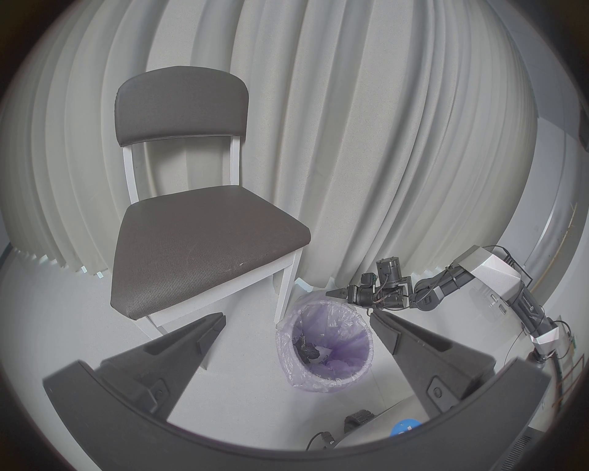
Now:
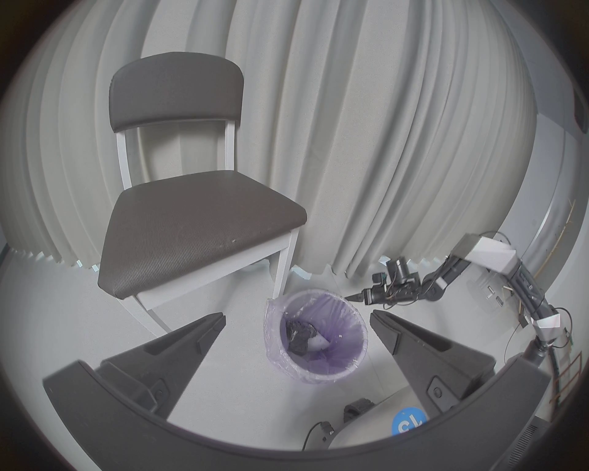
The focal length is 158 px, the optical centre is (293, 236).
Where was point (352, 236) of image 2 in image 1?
[355, 250]
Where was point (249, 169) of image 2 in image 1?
[254, 184]
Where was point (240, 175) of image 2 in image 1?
[245, 191]
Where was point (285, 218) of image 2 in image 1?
[290, 240]
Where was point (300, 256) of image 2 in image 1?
[303, 270]
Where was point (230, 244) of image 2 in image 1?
[238, 267]
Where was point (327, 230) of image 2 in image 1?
[330, 244]
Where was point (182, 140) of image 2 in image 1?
[188, 155]
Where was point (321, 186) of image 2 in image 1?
[324, 202]
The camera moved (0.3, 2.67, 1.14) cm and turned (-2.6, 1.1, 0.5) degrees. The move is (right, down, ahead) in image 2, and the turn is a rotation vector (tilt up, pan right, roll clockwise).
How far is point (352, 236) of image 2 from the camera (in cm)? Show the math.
Match in image 1: (355, 250)
Lens distortion: small
Without the rotation = (355, 250) rotated by (2.6, -1.1, -0.5) degrees = (351, 242)
Shift in y = 242 - 236 = 6 px, too small to triangulate
Depth by eye ~ 64.6 cm
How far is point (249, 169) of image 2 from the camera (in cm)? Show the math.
Match in image 1: (254, 184)
Lens distortion: small
Without the rotation = (254, 184) rotated by (2.6, -1.1, -0.5) degrees = (250, 176)
Shift in y = 176 - 169 = 7 px, too small to triangulate
Depth by eye ~ 47.6 cm
